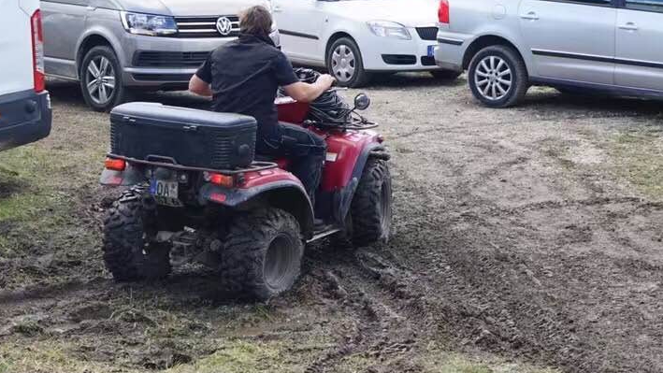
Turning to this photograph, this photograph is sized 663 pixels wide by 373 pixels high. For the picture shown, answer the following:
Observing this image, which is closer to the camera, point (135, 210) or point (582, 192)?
point (135, 210)

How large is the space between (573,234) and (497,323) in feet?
7.26

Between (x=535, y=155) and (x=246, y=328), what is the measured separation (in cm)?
545

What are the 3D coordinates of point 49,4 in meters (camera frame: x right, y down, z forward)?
(-3.21, -2.07, 15.26)

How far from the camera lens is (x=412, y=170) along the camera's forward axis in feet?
38.8

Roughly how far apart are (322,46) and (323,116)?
28.4 ft

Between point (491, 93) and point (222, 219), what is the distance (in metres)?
7.89

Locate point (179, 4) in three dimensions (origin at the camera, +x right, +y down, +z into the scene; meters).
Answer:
(-1.64, -1.96, 14.49)

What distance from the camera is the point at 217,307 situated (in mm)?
8008

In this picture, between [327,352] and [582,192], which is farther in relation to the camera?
[582,192]

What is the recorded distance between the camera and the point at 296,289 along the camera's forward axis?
8369mm

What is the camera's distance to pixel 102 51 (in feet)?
48.4

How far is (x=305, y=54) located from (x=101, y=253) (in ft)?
29.0

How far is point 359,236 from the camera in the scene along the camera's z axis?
926cm

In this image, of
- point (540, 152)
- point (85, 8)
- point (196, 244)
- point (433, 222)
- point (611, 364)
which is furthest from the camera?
point (85, 8)

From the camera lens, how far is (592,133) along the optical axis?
13.5m

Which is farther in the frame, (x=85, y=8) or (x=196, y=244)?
(x=85, y=8)

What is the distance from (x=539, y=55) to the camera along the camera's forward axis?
49.5 ft

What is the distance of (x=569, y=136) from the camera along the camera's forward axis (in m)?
13.4

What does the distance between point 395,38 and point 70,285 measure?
9077 mm

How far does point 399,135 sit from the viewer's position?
13.6 m

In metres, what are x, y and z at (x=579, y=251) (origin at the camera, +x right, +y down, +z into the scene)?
(1.65, 0.43, 9.08)

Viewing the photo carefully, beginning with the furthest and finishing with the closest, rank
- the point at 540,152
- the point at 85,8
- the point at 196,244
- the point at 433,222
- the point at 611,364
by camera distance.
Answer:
the point at 85,8 > the point at 540,152 > the point at 433,222 > the point at 196,244 > the point at 611,364
